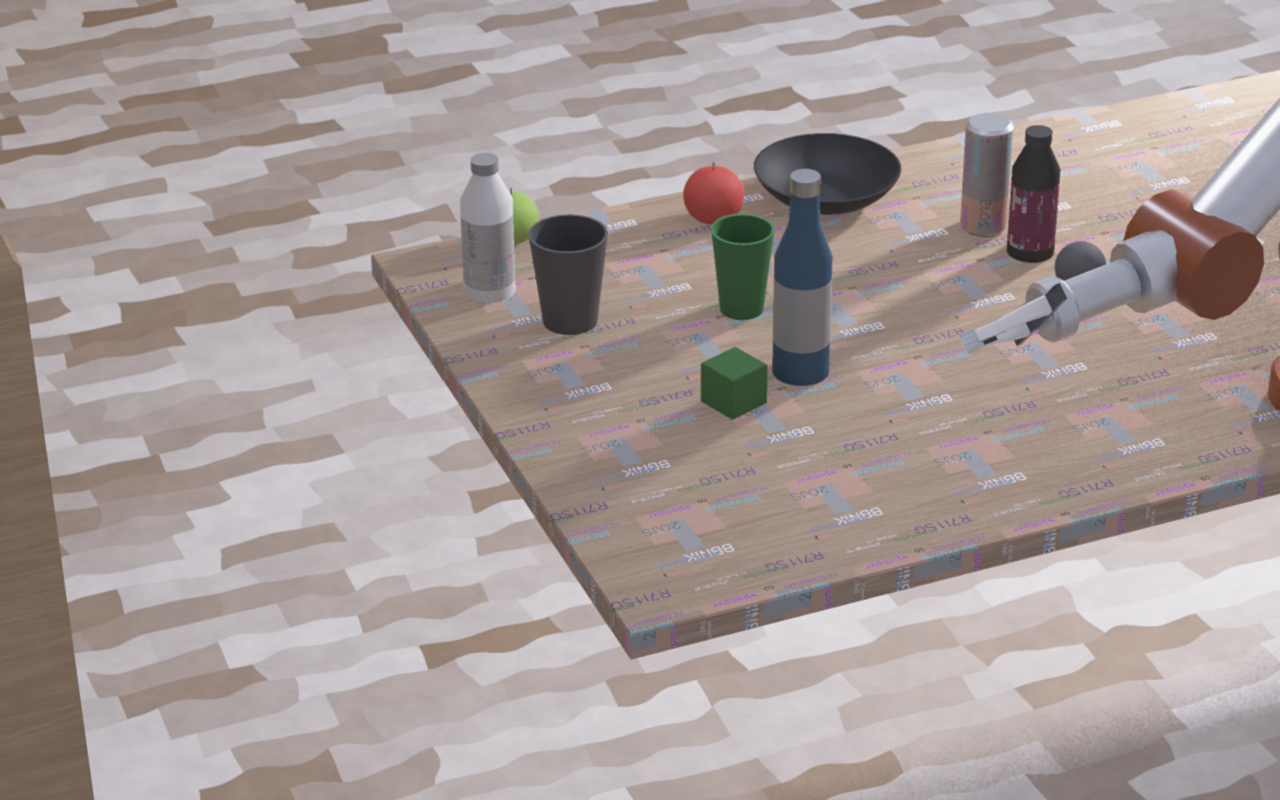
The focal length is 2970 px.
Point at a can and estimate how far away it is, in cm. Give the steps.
Location: (986, 174)
Endpoints: (983, 236), (990, 113)
Apparent size = √((990 − 983)² + (236 − 113)²) = 123 px
Actual size ≈ 14.1 cm
Depth = focal length × actual size / apparent size = 2970 × 14.1 / 123 = 340.5 cm
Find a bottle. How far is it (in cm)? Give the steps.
Location: (487, 233)
Endpoints: (484, 153), (489, 302)
Apparent size = √((489 − 484)² + (302 − 153)²) = 149 px
Actual size ≈ 16.9 cm
Depth = focal length × actual size / apparent size = 2970 × 16.9 / 149 = 336.9 cm
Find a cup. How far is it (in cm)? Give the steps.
Location: (742, 263)
Endpoints: (743, 214), (743, 319)
Apparent size = 319 − 214 = 105 px
Actual size ≈ 11.3 cm
Depth = focal length × actual size / apparent size = 2970 × 11.3 / 105 = 319.6 cm
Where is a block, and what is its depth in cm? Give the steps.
Location: (734, 383)
Endpoints: (734, 347), (734, 418)
Apparent size = 418 − 347 = 71 px
Actual size ≈ 7.6 cm
Depth = focal length × actual size / apparent size = 2970 × 7.6 / 71 = 317.9 cm
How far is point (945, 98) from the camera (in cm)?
562.8
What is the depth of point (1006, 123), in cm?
329.6
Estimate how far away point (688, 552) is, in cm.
283.7
